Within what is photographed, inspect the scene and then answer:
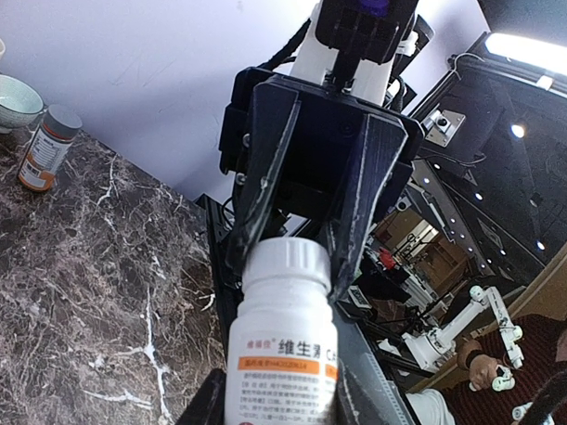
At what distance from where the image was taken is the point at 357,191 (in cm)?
10.9

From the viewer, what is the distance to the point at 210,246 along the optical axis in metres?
0.596

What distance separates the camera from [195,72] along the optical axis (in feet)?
2.001

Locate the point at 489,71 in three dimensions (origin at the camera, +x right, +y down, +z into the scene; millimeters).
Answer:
(515, -346, 625)

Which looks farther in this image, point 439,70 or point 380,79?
point 439,70

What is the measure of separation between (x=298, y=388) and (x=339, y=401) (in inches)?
0.54

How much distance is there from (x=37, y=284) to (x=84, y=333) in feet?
0.232

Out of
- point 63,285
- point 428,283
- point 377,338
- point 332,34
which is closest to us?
point 332,34

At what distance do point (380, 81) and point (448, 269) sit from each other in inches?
209.95

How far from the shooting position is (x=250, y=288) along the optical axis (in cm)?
9.2

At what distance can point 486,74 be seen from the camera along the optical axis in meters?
0.641

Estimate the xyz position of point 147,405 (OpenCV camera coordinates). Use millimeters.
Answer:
(-130, 187, 250)

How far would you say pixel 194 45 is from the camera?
1.907 ft

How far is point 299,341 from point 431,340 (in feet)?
3.545

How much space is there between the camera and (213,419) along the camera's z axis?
65mm

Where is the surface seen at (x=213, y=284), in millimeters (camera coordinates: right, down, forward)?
(-114, 118, 508)

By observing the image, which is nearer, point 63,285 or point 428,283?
point 63,285

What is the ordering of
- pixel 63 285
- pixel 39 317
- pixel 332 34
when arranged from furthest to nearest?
pixel 63 285
pixel 39 317
pixel 332 34

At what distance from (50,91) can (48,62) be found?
6.5 centimetres

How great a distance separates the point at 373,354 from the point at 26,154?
2.792 ft

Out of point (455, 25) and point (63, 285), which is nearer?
point (63, 285)

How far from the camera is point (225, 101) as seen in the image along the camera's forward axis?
66.1 cm

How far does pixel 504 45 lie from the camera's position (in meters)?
0.553
